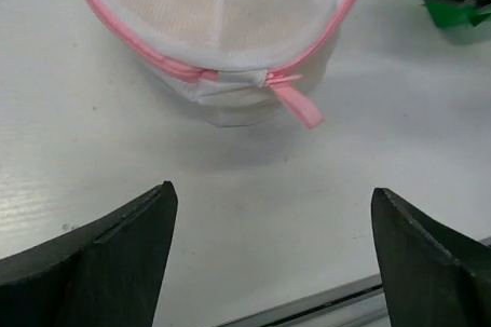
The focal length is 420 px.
1. fingertips to the bra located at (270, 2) under 20 cm? Format: JSON
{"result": true}
